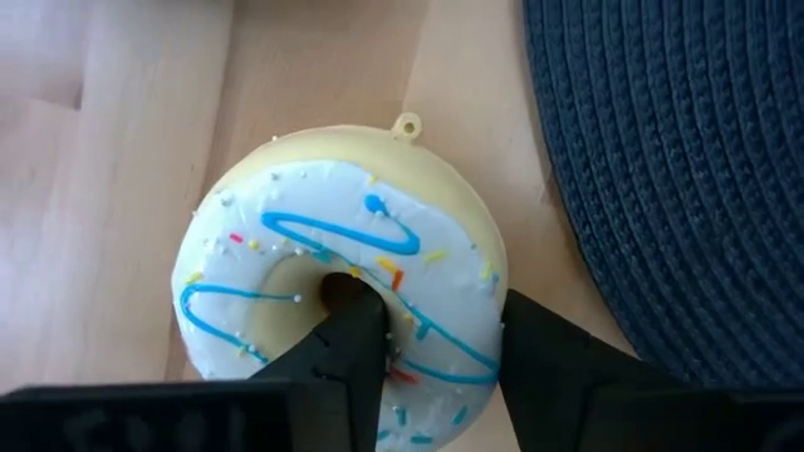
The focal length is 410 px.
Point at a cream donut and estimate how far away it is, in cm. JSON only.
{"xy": [342, 201], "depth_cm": 8.0}
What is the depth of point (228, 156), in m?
0.11
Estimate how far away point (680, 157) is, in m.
0.10
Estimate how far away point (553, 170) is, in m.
0.11
